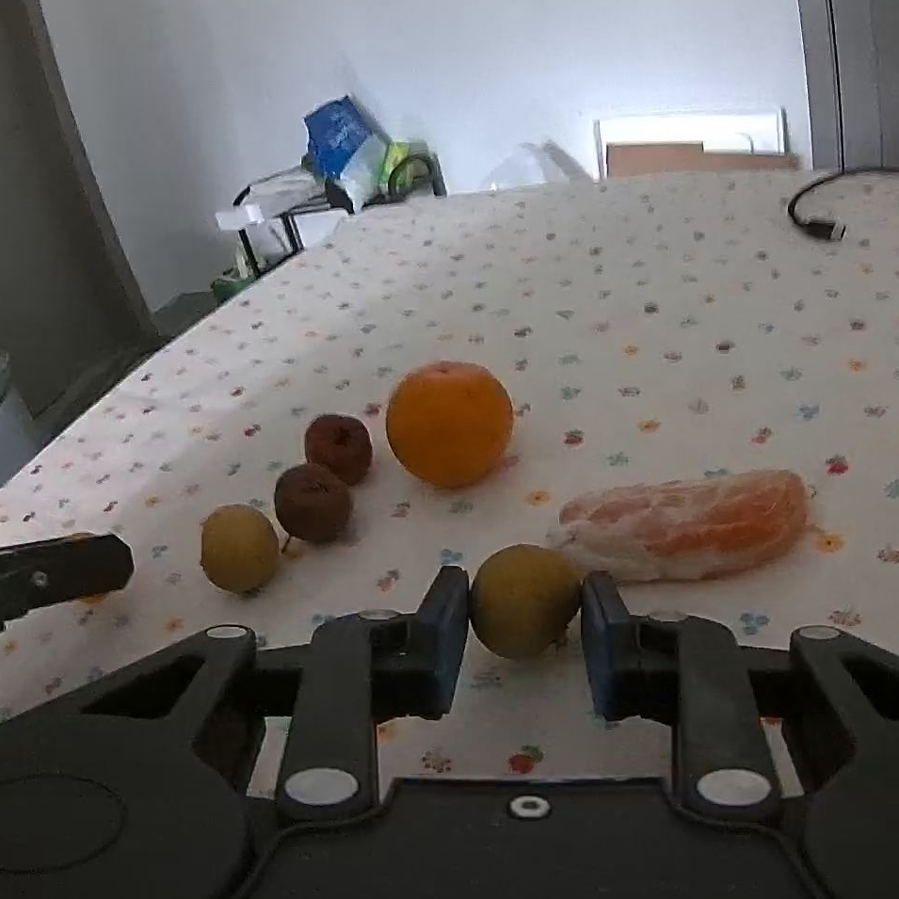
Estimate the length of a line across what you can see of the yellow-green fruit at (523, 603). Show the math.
True size ≈ 2.3 cm
Edge pixels: (518, 659), (530, 545)
Size in pixels = √((530 − 518)² + (659 − 545)²) = 115 px
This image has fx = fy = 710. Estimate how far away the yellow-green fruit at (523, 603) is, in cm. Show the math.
Distance from the camera = focal length × true size / size in pixels = 710 × 2.3 / 115 = 14.2 cm
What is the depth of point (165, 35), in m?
1.833
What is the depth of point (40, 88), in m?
1.876
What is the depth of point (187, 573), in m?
0.219
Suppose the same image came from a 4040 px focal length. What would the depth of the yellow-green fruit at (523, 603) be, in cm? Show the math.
Distance from the camera = focal length × true size / size in pixels = 4040 × 2.3 / 115 = 80.8 cm
